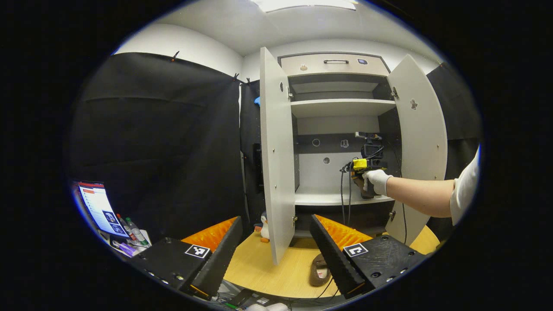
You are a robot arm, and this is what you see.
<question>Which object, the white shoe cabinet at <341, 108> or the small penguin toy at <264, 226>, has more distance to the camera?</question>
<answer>The small penguin toy.</answer>
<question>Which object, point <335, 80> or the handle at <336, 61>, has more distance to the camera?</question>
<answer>Point <335, 80>.</answer>
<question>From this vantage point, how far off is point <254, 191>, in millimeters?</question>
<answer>1326 millimeters.</answer>
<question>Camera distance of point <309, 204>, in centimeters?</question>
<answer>50.5 centimeters.</answer>
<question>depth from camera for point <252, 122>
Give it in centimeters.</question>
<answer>125.3 centimeters.</answer>
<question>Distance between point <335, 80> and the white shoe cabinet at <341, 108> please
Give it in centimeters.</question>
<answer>17.9 centimeters.</answer>
